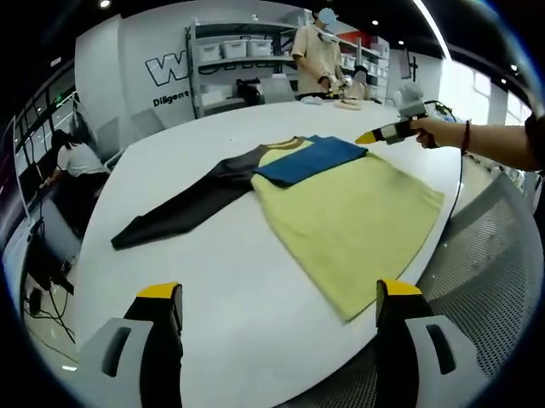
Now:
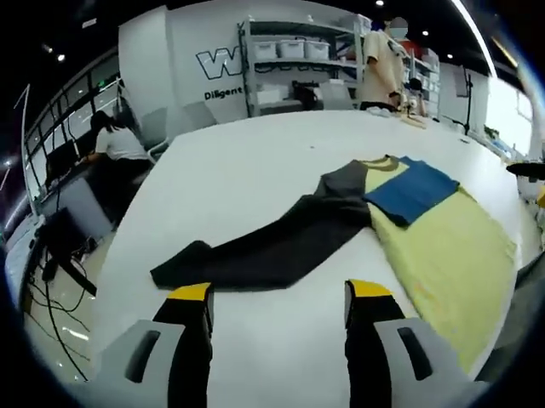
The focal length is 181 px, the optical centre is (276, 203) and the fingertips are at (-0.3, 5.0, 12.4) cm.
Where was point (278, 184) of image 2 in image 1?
[196, 171]
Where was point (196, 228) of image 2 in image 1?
[140, 210]
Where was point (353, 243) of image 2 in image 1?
[239, 202]
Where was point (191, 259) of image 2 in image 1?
[135, 226]
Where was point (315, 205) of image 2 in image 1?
[212, 178]
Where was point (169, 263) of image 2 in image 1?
[122, 233]
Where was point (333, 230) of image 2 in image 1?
[223, 195]
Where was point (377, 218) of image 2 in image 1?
[256, 183]
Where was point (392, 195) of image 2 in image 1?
[283, 165]
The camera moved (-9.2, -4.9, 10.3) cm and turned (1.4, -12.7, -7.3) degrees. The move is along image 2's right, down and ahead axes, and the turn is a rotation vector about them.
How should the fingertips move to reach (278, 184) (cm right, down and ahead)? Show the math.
Same point in image 1: (196, 171)
Lens distortion: too large to triangulate
Depth by eye ≈ 32.7 cm
Right of the camera ≈ 0.3 cm
Down from the camera ≈ -3.6 cm
Offset = (right, down, depth) − fingertips = (0.3, -3.6, 32.7) − (-0.3, 5.0, 12.4) = (0.6, -8.6, 20.3) cm
If I closed now, would that point be between the fingertips? no
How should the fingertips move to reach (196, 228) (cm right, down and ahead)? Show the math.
Same point in image 1: (140, 210)
Lens distortion: too large to triangulate
Depth by eye ≈ 25.0 cm
Right of the camera ≈ -12.0 cm
Down from the camera ≈ 3.6 cm
Offset = (right, down, depth) − fingertips = (-12.0, 3.6, 25.0) − (-0.3, 5.0, 12.4) = (-11.7, -1.4, 12.6) cm
If I closed now, would that point be between the fingertips? no
